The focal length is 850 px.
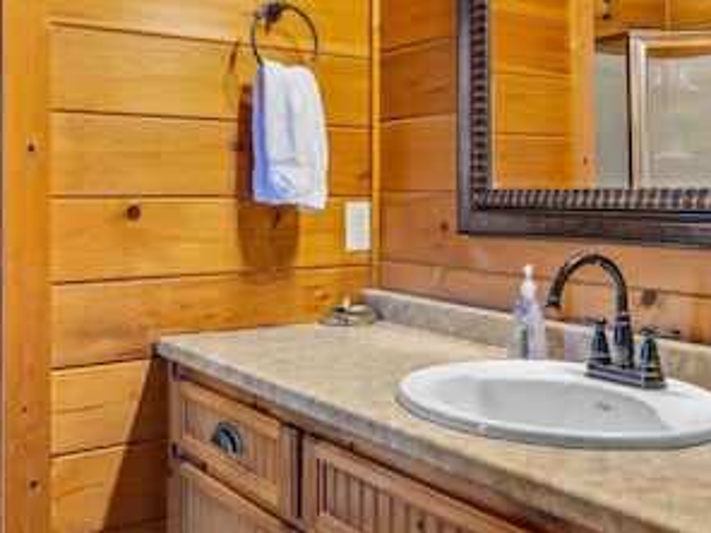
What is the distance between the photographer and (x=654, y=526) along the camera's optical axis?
77 centimetres

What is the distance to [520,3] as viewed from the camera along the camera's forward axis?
1646 mm

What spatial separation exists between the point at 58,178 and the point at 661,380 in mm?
1160

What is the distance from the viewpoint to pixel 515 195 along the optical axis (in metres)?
1.66

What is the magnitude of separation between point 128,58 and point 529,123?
2.66 feet

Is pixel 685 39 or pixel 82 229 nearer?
pixel 685 39

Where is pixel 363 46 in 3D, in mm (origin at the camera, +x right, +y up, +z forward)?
(23, 527, 2015)

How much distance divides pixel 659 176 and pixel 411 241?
2.32ft

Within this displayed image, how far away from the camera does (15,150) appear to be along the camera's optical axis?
1634mm

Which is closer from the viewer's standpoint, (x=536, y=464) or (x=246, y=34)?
(x=536, y=464)

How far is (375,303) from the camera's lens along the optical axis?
2.02 meters

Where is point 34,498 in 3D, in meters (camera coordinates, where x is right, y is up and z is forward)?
(-0.59, -0.43, 1.71)

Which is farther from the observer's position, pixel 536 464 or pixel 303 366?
pixel 303 366

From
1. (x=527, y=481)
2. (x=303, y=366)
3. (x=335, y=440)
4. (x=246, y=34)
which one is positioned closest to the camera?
(x=527, y=481)

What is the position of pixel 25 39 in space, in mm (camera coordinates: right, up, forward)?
(-605, 424, 1628)

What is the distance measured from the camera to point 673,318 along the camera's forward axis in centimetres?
135

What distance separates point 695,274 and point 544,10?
0.61m

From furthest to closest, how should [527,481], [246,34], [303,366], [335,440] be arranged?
[246,34] > [303,366] > [335,440] > [527,481]

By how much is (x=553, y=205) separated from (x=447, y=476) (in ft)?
2.30

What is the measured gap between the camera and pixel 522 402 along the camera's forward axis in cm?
137

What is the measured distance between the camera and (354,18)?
1999 mm

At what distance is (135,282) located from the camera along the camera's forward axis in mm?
1782

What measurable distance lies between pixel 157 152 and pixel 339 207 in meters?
0.45
